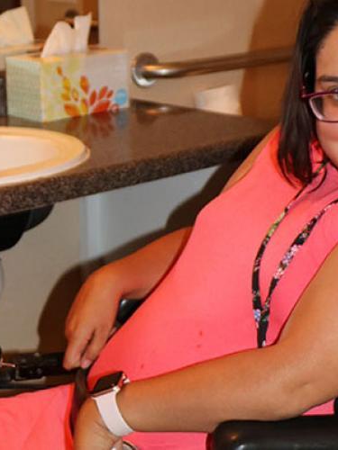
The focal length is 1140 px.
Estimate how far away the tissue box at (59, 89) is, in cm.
246.3
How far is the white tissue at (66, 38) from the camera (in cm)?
246.9
